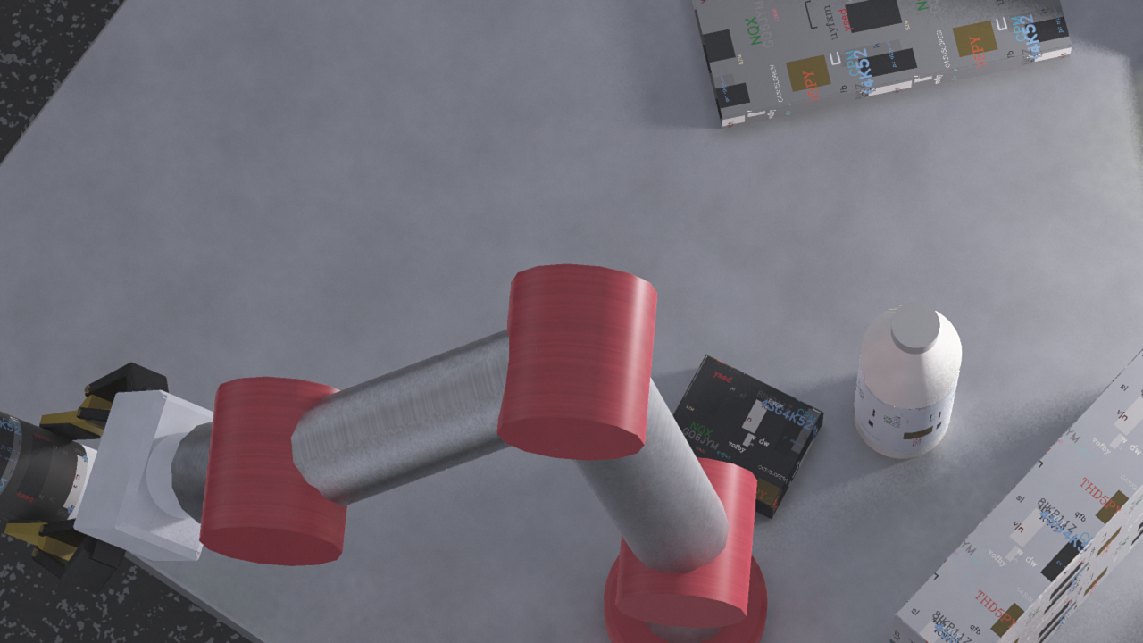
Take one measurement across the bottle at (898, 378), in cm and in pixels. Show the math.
Actual span: about 6.1 cm
Endpoints: (858, 372), (955, 387)
Span in pixels = sqrt((955 - 858)^2 + (387 - 372)^2) = 98 px
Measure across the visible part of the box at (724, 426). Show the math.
Actual span: about 8.7 cm
Endpoints: (680, 403), (799, 466)
Span in pixels = sqrt((799 - 680)^2 + (466 - 403)^2) = 135 px
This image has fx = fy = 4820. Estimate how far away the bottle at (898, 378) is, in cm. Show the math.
Distance from the camera = focal length * actual span / span in pixels = 4820 * 6.1 / 98 = 300.0 cm
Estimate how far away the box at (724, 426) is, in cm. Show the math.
Distance from the camera = focal length * actual span / span in pixels = 4820 * 8.7 / 135 = 310.6 cm
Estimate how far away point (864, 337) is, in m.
3.021
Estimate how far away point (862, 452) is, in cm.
313.4
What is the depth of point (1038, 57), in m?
3.204
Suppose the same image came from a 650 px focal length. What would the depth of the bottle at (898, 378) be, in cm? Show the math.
Distance from the camera = focal length * actual span / span in pixels = 650 * 6.1 / 98 = 40.5 cm
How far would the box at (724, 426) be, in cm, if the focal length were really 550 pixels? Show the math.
Distance from the camera = focal length * actual span / span in pixels = 550 * 8.7 / 135 = 35.4 cm
